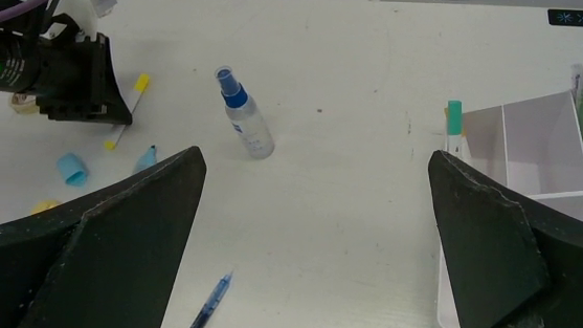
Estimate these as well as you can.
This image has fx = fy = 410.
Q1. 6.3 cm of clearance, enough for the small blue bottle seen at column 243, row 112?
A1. Yes.

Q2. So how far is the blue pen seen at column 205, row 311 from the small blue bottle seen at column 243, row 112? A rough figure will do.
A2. Somewhere around 19 cm.

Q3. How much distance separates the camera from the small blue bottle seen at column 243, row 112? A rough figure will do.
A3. Around 41 cm.

